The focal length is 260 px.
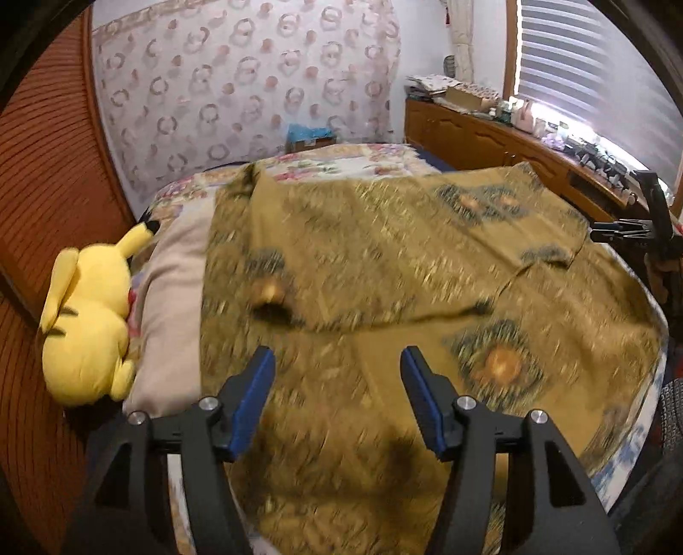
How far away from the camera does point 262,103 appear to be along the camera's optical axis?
150.3 centimetres

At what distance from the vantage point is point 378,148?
132.7cm

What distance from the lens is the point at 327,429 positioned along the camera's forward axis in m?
0.14

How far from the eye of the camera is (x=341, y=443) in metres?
0.14

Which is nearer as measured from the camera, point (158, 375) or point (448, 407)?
point (448, 407)

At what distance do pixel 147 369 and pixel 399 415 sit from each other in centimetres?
18.9

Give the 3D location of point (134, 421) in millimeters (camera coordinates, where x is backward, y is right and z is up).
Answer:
(-55, -65, -44)

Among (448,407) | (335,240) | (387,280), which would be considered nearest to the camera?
(448,407)

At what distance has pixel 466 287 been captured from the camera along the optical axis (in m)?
0.22

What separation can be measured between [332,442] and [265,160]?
134.2 cm

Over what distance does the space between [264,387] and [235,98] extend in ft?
6.51

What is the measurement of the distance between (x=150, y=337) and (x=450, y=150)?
6.643 feet

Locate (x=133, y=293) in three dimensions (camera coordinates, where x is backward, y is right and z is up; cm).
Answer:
(-48.1, -48.8, -2.4)

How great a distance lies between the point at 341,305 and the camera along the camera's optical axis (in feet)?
0.69

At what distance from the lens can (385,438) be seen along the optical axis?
14.1 cm

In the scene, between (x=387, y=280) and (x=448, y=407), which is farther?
(x=387, y=280)

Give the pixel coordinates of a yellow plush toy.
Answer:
[86, 316]

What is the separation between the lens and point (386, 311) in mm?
208

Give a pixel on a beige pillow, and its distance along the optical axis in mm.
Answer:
(171, 316), 186 mm

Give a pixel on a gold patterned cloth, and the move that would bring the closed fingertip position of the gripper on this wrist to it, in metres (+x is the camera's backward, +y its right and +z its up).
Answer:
[384, 265], offset (-0.114, 0.043, 0.052)
